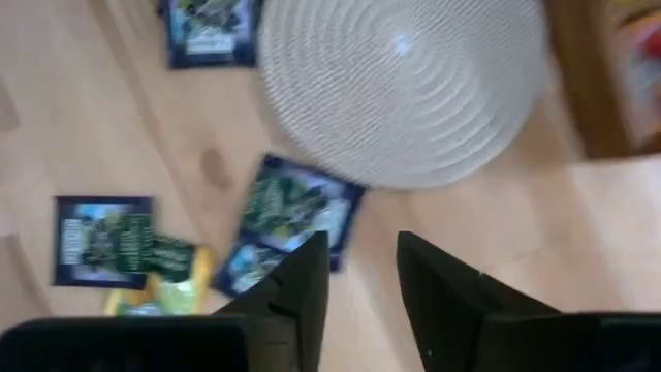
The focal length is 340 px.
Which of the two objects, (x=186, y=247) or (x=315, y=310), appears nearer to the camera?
(x=315, y=310)

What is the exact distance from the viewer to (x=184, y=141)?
244mm

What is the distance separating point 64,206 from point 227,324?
281mm

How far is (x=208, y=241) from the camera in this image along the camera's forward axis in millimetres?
242

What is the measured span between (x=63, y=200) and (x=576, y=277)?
0.37m

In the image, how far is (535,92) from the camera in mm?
230

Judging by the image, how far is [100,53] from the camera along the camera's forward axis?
0.25 m

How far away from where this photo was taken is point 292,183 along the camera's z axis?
9.30 inches

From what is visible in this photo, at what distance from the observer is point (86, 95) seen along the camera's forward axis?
24.6 cm

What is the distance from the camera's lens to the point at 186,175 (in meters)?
0.24

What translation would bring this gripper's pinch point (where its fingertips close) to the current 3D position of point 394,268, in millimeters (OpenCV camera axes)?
(29, 39, 128)

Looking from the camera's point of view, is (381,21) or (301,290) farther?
(381,21)

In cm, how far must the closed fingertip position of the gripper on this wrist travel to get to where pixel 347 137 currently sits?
13.6

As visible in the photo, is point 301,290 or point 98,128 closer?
point 301,290

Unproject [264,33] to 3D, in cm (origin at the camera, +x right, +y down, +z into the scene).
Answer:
(-5.2, -10.9, 23.8)

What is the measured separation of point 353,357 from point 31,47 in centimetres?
32.7

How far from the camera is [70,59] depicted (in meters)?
0.25

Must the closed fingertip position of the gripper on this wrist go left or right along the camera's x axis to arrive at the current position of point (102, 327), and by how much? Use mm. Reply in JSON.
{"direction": "left", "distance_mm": 35}

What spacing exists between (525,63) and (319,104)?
14.4cm

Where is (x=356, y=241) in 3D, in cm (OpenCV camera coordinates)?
(1.3, 3.8, 23.8)

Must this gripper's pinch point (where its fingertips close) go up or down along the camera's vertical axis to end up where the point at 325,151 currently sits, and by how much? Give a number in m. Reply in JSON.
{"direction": "up", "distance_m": 0.043}

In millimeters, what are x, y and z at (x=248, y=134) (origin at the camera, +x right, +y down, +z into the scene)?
(-64, -37, 242)

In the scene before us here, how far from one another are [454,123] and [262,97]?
13.7 centimetres

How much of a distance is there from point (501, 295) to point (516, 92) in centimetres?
20.8

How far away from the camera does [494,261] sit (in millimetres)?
235
